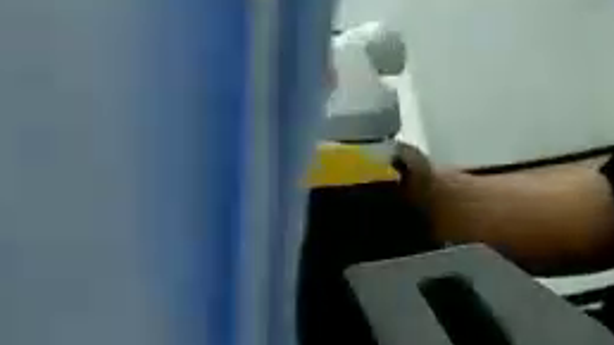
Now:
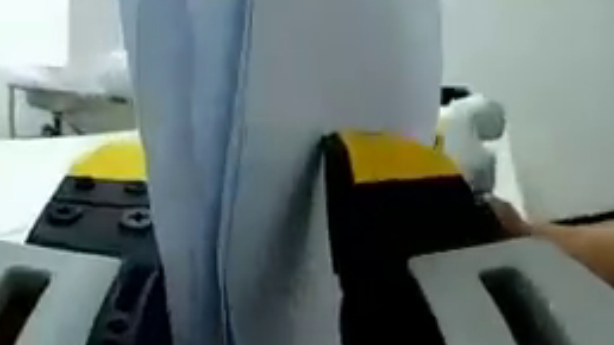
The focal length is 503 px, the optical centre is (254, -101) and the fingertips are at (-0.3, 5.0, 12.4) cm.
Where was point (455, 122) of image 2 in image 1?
[348, 54]
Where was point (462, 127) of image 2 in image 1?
[356, 59]
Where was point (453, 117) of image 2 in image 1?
[345, 48]
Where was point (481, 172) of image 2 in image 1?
[384, 112]
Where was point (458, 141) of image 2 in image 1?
[351, 74]
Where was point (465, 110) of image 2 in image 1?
[358, 40]
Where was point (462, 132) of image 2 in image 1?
[356, 65]
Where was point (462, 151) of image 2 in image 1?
[358, 84]
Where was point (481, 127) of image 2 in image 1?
[378, 61]
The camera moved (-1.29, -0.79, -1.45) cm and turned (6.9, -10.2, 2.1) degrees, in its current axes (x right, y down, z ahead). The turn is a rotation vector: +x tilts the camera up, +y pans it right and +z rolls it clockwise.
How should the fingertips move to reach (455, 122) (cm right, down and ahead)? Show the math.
Same point in image 1: (348, 54)
Lens distortion: too large to triangulate
Depth ≈ 28.8 cm
Right of the camera ≈ 13.2 cm
Down from the camera ≈ 14.7 cm
Offset = (right, down, depth) - fingertips = (13.2, 14.7, 28.8) - (-0.3, 5.0, 12.4) = (13.5, 9.7, 16.4) cm
Is that point where the fingertips would close? no
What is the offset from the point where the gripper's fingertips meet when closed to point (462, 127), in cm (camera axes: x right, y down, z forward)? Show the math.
Same point in image 1: (356, 59)
Lens distortion: too large to triangulate
Depth ≈ 28.6 cm
Right of the camera ≈ 13.7 cm
Down from the camera ≈ 15.0 cm
Offset = (right, down, depth) - fingertips = (13.7, 15.0, 28.6) - (-0.3, 5.0, 12.4) = (14.0, 10.0, 16.2) cm
Is that point where the fingertips would close? no
